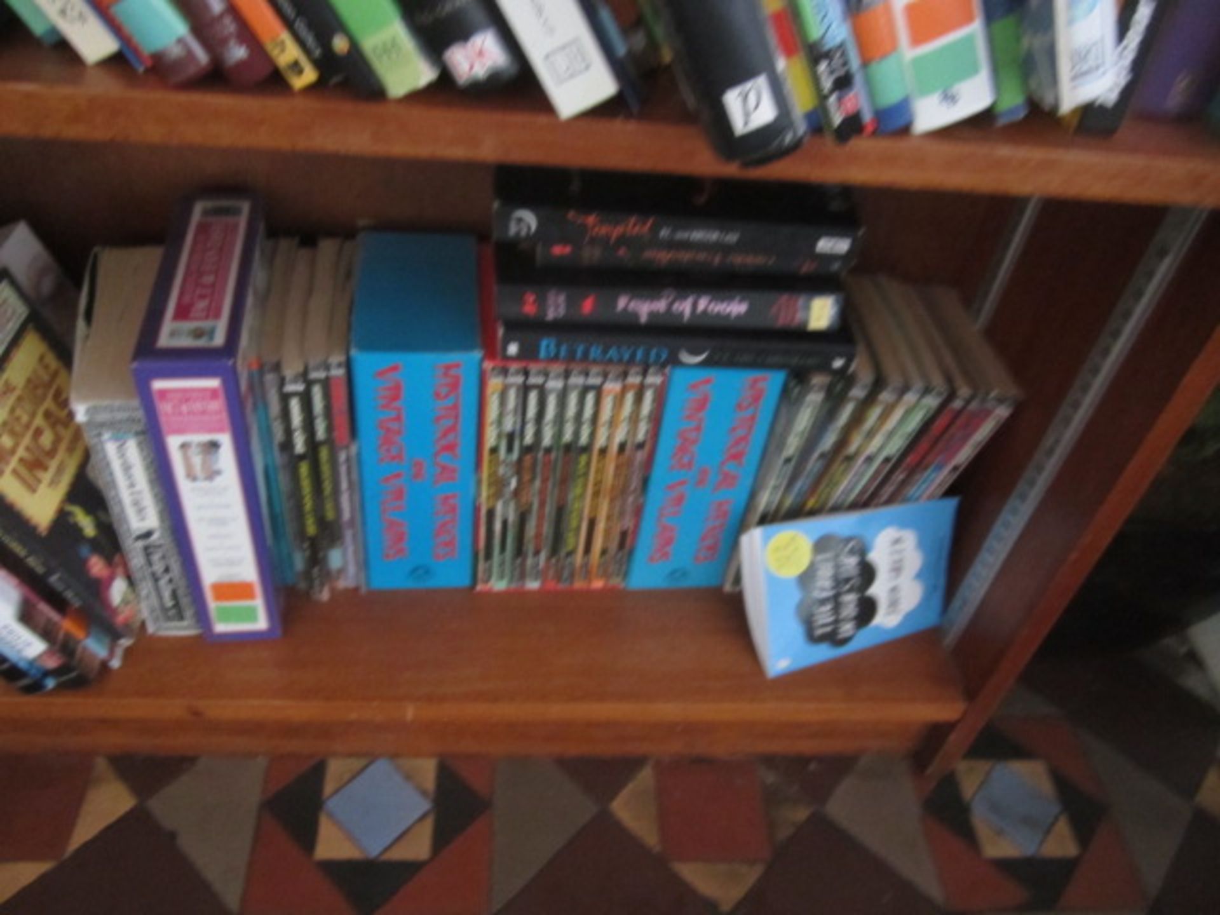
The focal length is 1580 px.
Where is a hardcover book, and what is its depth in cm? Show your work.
Location: (209, 412)
Endpoints: (194, 197), (227, 636)
Apparent span = sqrt((227 - 194)^2 + (636 - 197)^2) = 440 px
Real span ≈ 23.6 cm
Distance from the camera = focal length * real span / apparent span = 1580 * 23.6 / 440 = 84.7 cm
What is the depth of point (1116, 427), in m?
0.85
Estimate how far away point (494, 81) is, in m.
0.69
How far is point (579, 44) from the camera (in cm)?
68.0
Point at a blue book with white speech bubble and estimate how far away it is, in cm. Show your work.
Location: (846, 582)
Endpoints: (748, 619), (950, 541)
Apparent span = sqrt((950 - 748)^2 + (619 - 541)^2) = 217 px
Real span ≈ 13.5 cm
Distance from the camera = focal length * real span / apparent span = 1580 * 13.5 / 217 = 98.3 cm
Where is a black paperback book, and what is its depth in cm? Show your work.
Location: (675, 221)
Endpoints: (495, 210), (858, 236)
Apparent span = sqrt((858 - 495)^2 + (236 - 210)^2) = 364 px
Real span ≈ 19.0 cm
Distance from the camera = focal length * real span / apparent span = 1580 * 19.0 / 364 = 82.5 cm
